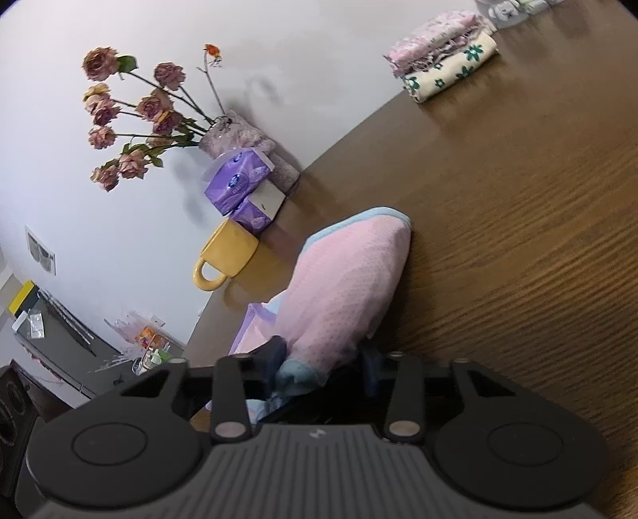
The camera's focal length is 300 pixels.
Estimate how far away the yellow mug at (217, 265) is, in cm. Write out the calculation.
Physical span ≈ 14.2 cm
Endpoints: (201, 289), (244, 228)
Span in pixels = sqrt((244 - 201)^2 + (289 - 228)^2) = 75 px
Distance = focal length * physical span / span in pixels = 300 * 14.2 / 75 = 56.8 cm
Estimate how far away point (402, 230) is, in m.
0.190
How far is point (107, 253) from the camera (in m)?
1.203
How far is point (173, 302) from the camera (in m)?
1.338
